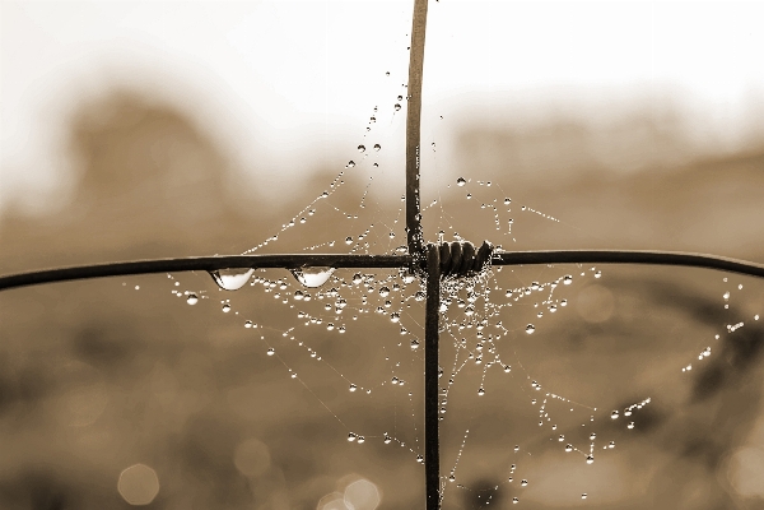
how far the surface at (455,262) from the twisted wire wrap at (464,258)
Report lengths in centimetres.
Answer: 0.2cm
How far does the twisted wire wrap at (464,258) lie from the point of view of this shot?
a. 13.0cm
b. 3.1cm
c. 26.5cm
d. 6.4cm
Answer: a. 13.0cm
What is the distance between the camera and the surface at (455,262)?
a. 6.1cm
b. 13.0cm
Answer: b. 13.0cm
